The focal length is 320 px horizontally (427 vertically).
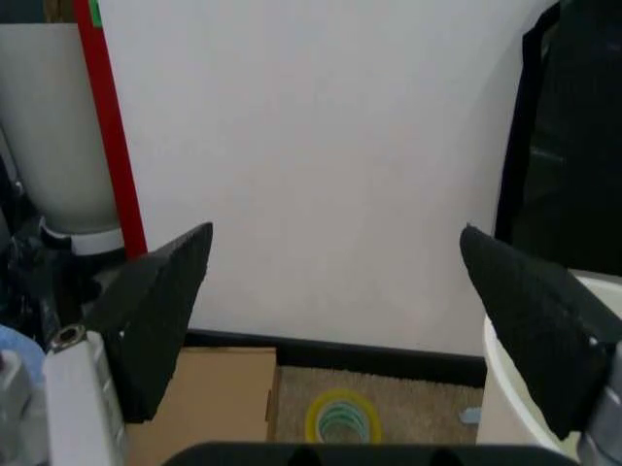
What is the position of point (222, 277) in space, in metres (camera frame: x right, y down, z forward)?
(-0.167, 0.060, 0.598)

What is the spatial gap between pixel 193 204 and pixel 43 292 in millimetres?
341

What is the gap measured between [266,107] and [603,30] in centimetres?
41.8

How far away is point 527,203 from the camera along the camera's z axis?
44.2 centimetres

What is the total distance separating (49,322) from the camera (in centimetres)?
56.2

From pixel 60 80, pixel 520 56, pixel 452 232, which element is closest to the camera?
pixel 520 56

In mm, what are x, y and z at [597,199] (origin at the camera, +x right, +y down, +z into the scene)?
(395, -37, 433)

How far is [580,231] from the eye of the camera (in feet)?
1.476

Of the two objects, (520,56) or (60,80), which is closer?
(520,56)

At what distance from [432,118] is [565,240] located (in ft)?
0.766

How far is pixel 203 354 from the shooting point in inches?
23.29

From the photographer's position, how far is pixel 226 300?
616mm

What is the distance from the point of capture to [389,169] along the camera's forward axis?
492mm

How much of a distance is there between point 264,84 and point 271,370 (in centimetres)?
36.4

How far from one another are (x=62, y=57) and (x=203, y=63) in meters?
0.473

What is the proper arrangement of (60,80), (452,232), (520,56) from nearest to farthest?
(520,56), (452,232), (60,80)

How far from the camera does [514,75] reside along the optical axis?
42.5 cm

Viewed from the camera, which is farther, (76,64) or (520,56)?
(76,64)

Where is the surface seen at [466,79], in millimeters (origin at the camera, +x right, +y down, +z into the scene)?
(214, -161, 432)

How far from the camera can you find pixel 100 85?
51.6 cm

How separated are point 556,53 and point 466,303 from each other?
0.311 metres

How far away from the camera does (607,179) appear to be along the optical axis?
421 millimetres

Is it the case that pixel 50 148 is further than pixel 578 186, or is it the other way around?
pixel 50 148
